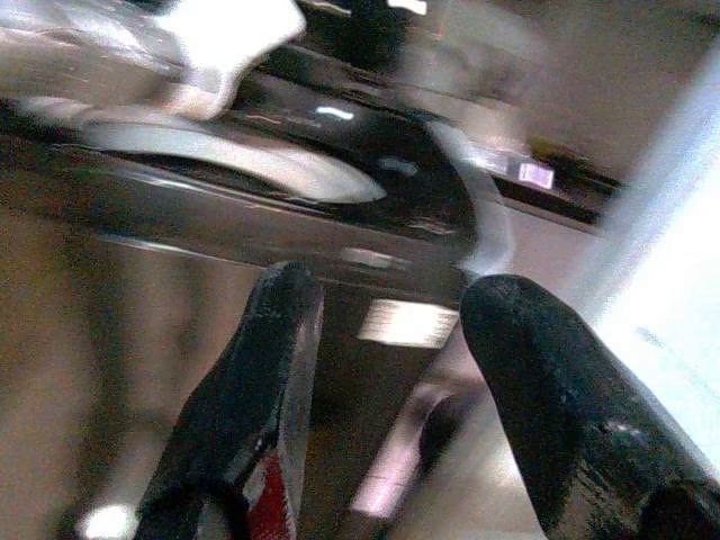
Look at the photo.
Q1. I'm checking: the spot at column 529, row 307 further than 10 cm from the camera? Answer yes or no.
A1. No

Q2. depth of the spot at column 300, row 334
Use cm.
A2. 7.3 cm

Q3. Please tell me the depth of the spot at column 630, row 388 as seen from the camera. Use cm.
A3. 6.3 cm

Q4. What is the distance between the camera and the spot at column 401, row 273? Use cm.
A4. 38.5 cm

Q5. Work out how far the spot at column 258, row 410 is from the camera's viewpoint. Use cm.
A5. 6.0 cm

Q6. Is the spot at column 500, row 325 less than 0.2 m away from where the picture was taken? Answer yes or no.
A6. Yes

